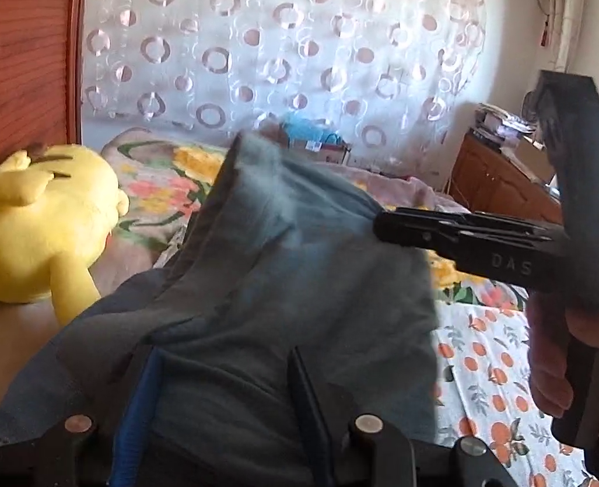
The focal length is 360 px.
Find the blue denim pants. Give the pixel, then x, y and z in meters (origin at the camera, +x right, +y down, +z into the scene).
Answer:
(291, 286), at (-0.003, 0.018, 0.149)

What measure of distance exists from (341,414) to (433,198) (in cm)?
149.2

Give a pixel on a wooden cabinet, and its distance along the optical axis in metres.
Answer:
(501, 181), 1.843 metres

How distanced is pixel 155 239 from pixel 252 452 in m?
0.646

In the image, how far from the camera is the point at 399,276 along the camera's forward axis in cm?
17.3

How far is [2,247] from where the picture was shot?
37.5 centimetres

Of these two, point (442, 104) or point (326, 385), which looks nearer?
point (326, 385)

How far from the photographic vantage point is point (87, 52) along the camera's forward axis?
57.15 inches

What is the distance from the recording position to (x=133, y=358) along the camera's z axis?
0.099m

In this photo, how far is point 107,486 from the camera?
2.03 inches

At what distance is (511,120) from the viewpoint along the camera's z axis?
6.043 feet

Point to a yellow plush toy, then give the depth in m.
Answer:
(41,233), 0.414 m

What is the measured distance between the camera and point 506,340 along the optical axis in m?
0.375

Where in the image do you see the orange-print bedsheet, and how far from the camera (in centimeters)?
(496, 374), 32.4 centimeters

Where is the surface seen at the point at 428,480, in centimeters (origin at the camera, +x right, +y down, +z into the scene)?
(3.3, 5.2, 6.6)

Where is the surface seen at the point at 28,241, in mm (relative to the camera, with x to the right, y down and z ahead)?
(-372, -10, 399)

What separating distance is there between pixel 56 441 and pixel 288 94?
1988 millimetres

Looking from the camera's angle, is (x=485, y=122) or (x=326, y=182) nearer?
(x=326, y=182)

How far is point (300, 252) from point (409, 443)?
106 millimetres

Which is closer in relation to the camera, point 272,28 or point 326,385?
point 326,385

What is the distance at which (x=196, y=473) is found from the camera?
87 mm
